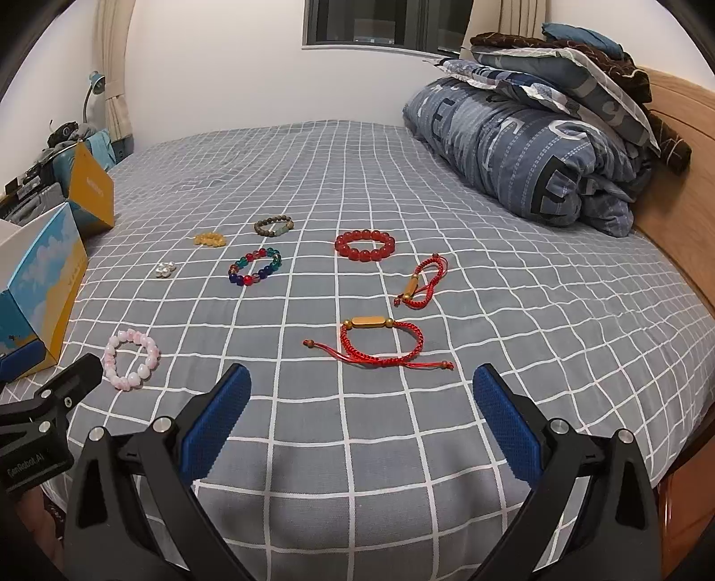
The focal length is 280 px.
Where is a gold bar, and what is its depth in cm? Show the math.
Location: (361, 321)
Edge pixels: (352, 323), (385, 321)
Size in the image = sqrt((385 - 352)^2 + (323 - 321)^2) = 33 px
Physical size: about 3.0 cm
Distance from the camera = focal length * physical size / size in the image = 280 * 3.0 / 33 = 25.5 cm
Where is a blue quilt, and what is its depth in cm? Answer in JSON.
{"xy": [552, 168], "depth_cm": 36.1}
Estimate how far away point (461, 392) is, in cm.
19.3
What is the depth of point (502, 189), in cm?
51.2
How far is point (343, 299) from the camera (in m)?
0.270
